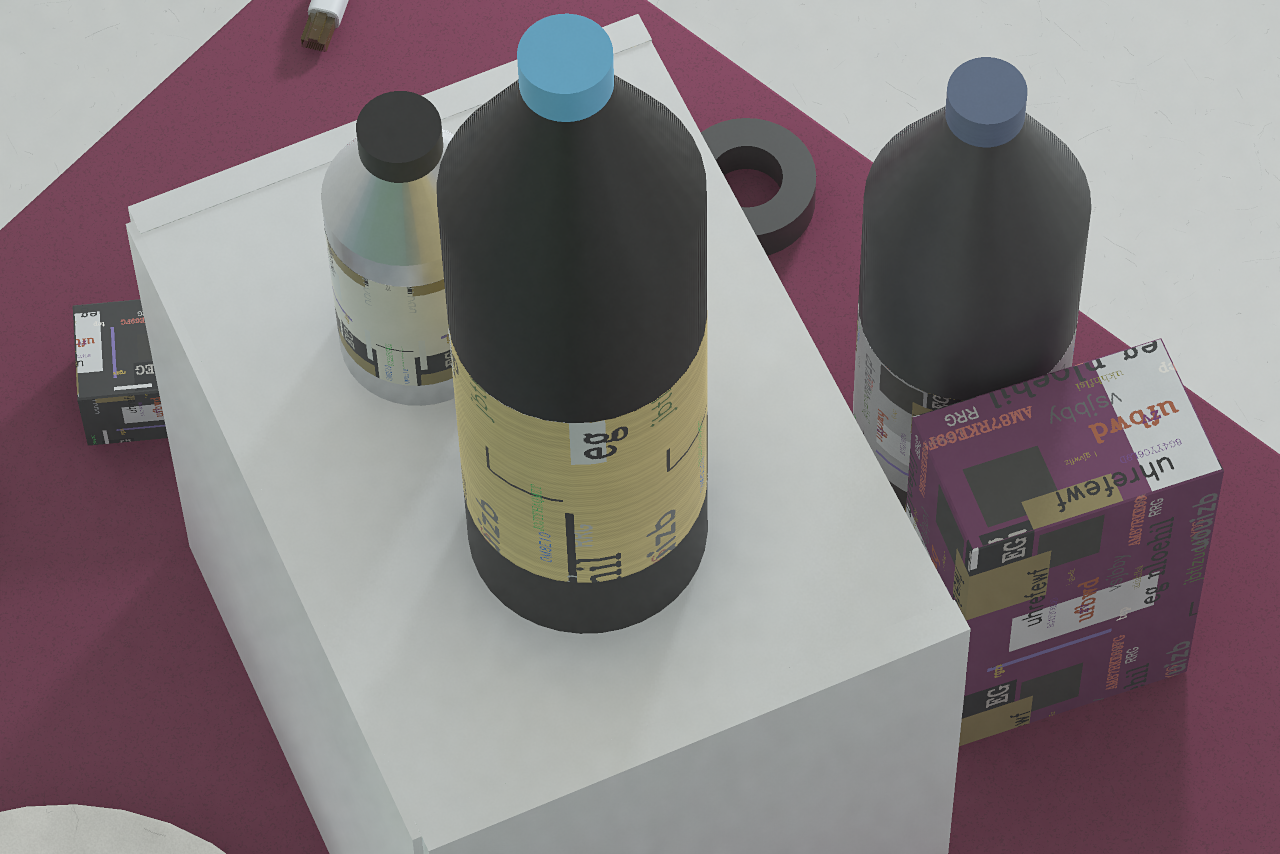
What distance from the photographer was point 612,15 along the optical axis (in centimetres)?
222.4

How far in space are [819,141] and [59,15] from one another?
4.151ft

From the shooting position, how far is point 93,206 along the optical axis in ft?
7.145

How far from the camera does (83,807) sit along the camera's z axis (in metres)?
2.009

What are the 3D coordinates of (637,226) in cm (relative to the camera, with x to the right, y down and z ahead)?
(-0.1, -6.4, 156.8)

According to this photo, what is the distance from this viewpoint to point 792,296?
215.0 centimetres

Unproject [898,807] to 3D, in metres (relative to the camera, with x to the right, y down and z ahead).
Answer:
(0.099, 0.146, 1.886)

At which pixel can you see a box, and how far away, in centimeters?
(1068, 532), 190.4 centimeters

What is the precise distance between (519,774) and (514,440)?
0.482 feet

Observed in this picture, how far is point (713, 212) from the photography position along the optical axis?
1865mm

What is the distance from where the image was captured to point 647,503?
5.595 feet

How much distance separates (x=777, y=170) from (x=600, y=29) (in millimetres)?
641

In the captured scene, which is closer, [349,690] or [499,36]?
[349,690]

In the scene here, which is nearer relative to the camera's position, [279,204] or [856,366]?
[279,204]

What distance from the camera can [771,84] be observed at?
3317 mm

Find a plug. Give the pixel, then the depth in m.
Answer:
[322,23], 2.209 m

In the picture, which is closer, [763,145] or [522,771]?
[522,771]

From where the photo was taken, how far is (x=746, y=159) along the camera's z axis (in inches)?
85.67

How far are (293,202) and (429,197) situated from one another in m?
0.153
